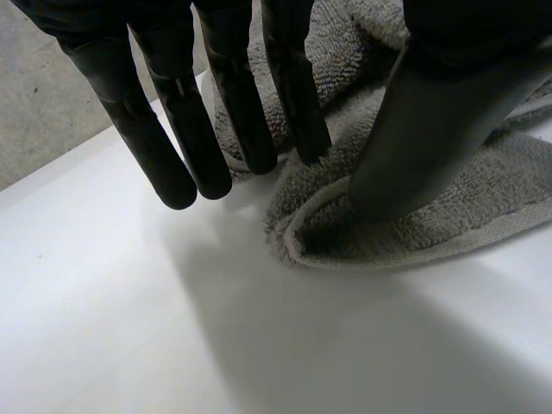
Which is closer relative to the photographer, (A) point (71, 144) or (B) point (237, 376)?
(B) point (237, 376)

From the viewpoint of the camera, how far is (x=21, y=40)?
19.44 inches

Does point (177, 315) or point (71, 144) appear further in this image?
point (71, 144)

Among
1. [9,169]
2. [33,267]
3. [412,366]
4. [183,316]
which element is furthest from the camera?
[9,169]

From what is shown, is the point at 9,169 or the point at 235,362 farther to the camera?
the point at 9,169

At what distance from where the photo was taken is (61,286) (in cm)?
31.2

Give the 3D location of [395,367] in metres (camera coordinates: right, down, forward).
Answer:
(0.063, 0.084, 0.178)

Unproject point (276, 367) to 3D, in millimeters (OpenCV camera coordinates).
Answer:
(0, 93, 198)

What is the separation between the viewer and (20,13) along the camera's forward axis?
0.484 m

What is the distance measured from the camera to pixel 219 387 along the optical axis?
20.1 cm

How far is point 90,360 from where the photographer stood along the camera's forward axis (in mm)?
245

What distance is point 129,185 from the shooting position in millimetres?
403

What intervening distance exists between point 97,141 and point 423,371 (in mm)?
561

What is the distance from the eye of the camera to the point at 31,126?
0.536 m

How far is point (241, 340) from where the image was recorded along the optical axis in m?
0.217

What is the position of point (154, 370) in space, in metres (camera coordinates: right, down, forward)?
(-0.081, 0.107, 0.223)

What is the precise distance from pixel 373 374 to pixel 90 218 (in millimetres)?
338

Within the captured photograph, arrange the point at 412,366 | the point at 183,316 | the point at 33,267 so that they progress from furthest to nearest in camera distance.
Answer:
1. the point at 33,267
2. the point at 183,316
3. the point at 412,366

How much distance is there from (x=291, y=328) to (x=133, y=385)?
0.112 meters

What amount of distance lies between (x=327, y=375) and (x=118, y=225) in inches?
10.42

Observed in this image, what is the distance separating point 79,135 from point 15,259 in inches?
10.88

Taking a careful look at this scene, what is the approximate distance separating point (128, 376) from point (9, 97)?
0.505 meters

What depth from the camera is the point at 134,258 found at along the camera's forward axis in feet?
1.001
